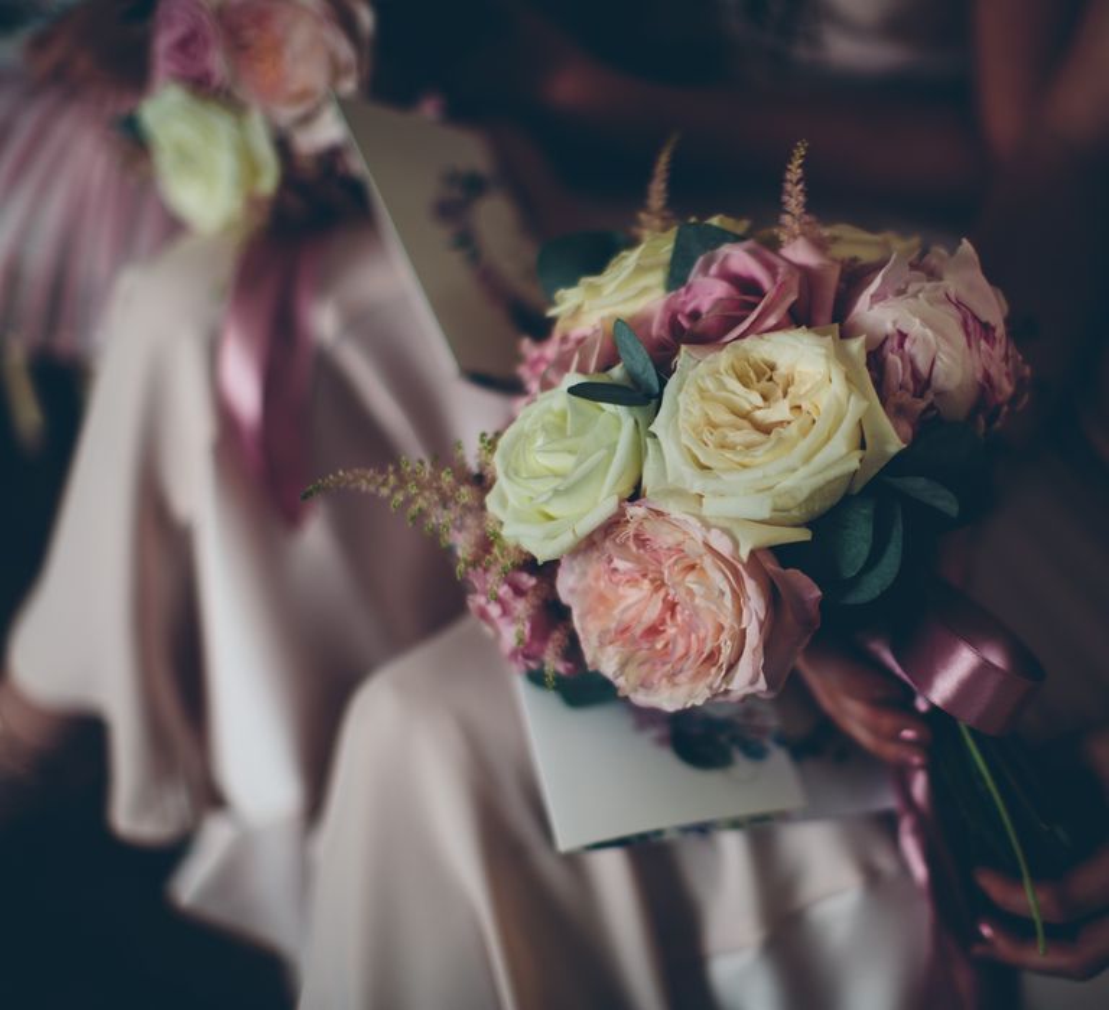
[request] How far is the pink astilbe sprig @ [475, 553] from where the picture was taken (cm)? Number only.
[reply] 46.6
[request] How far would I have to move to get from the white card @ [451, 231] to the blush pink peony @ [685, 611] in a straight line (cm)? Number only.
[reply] 31.5
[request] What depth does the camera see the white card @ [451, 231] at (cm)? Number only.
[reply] 65.5
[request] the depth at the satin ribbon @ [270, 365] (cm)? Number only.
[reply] 67.8
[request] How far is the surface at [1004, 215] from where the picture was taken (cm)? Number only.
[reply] 68.2
